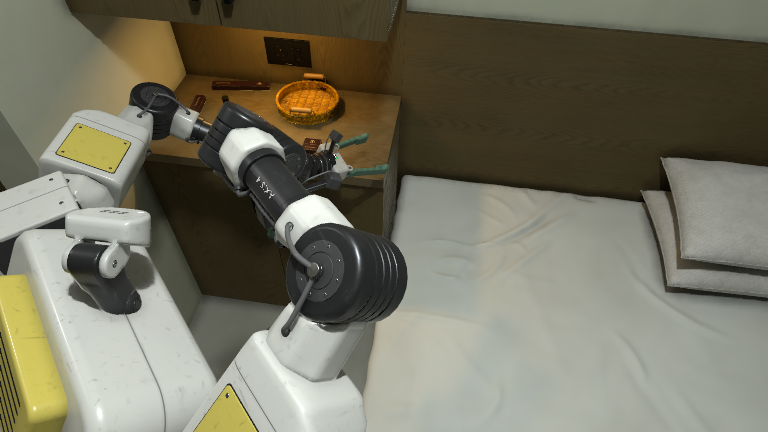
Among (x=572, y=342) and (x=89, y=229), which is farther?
(x=572, y=342)

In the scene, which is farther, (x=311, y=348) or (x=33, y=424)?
(x=33, y=424)

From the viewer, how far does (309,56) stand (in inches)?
66.46

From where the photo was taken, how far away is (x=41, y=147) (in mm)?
1198

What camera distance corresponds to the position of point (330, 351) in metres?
0.527

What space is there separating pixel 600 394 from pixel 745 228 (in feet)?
2.139

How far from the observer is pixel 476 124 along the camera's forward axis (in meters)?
1.801

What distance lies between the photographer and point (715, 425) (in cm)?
138.1

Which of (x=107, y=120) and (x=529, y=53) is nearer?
(x=107, y=120)

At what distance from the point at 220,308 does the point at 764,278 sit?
197.2 cm

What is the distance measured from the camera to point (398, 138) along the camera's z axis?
1881 millimetres

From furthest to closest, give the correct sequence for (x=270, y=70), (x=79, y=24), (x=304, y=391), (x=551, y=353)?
(x=270, y=70)
(x=551, y=353)
(x=79, y=24)
(x=304, y=391)

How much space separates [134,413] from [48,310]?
0.629 feet

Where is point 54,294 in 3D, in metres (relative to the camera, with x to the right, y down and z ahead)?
(-0.439, 0.105, 0.678)

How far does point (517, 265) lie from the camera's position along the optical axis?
1709 mm

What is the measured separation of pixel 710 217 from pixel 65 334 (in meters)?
1.653

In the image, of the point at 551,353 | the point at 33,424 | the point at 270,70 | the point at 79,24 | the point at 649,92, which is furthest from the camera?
the point at 270,70

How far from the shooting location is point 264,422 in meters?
0.513

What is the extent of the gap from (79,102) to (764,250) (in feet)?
6.327

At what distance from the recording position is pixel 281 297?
2095mm

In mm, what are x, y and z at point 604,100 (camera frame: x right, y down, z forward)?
(718, -376, 1654)

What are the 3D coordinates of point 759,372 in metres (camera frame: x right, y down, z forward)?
(1.095, 0.457, 1.483)

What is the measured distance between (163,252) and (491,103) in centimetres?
126.8
